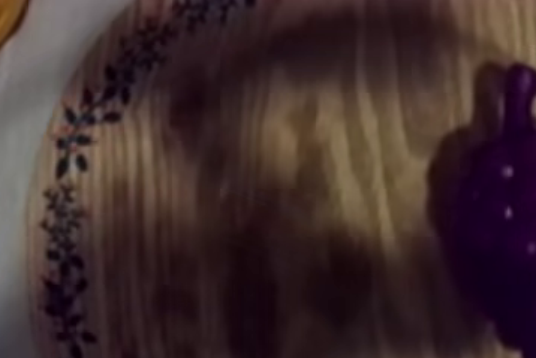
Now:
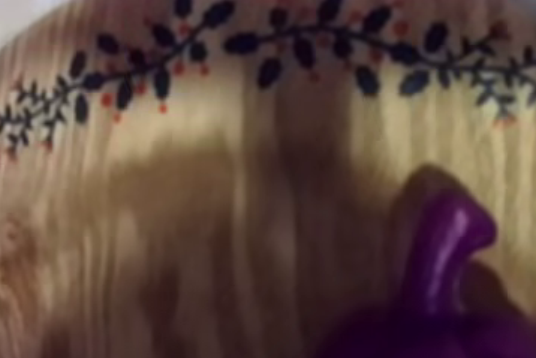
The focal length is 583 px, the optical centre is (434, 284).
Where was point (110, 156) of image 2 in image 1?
[272, 17]
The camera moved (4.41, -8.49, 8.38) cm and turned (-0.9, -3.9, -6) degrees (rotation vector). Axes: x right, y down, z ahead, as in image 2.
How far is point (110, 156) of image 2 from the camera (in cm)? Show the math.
Same point in image 1: (272, 17)
Lens distortion: too large to triangulate
Estimated depth ≈ 13.1 cm
